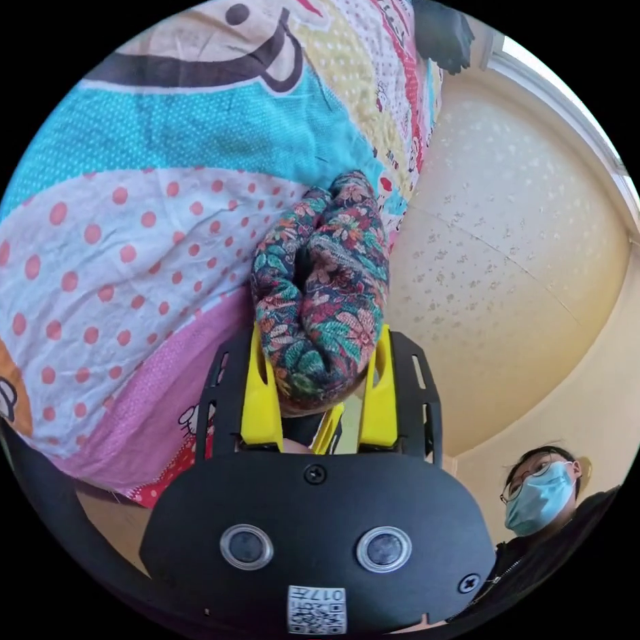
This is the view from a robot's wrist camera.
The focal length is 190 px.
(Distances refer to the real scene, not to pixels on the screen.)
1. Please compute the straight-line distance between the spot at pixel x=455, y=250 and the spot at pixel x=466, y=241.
about 10.8 cm
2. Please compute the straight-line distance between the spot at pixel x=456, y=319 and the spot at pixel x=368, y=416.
about 169.6 cm
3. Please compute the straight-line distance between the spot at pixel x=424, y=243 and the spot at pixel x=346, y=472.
about 152.4 cm
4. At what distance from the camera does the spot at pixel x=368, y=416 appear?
about 6.8 cm
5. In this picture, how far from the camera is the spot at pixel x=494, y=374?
about 134.6 cm
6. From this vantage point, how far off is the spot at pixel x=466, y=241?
about 106.2 cm
